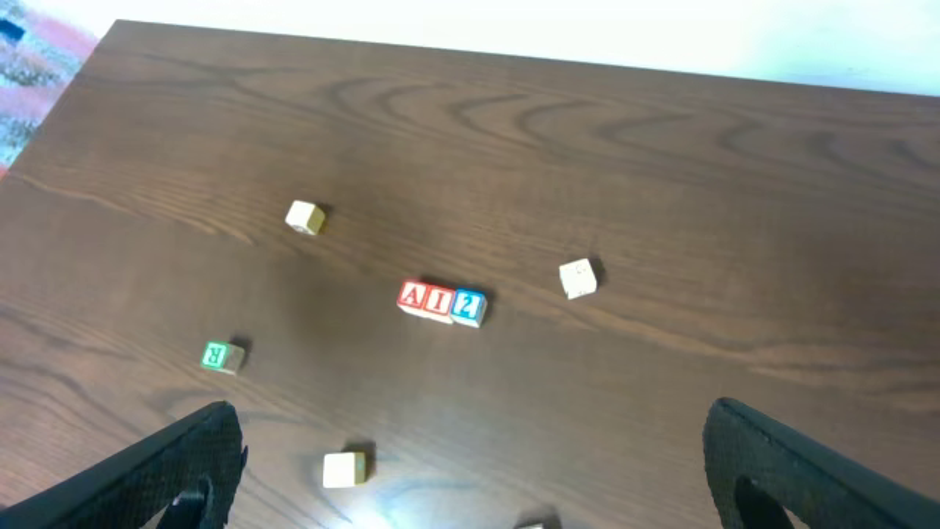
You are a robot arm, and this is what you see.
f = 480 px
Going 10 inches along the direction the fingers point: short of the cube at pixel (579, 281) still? yes
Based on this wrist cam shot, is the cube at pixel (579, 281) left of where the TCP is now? no
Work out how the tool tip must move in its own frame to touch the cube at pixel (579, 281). right 4.5 inches, down 5.9 inches, forward 14.4 inches
